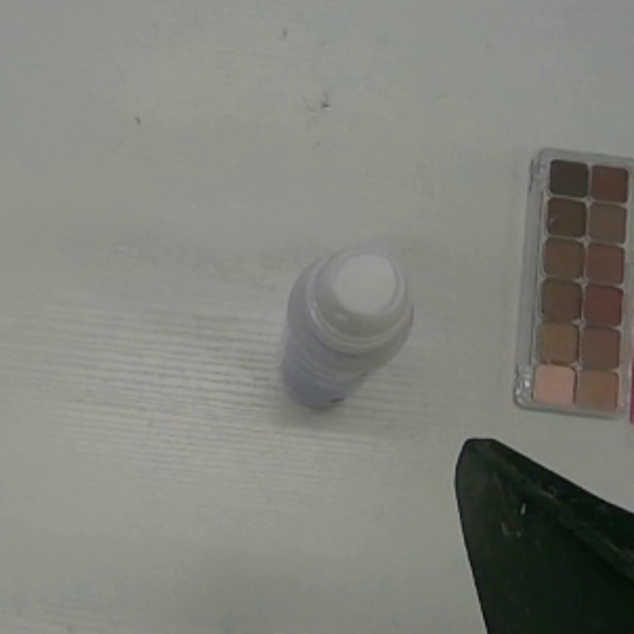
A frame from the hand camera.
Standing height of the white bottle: 156 millimetres
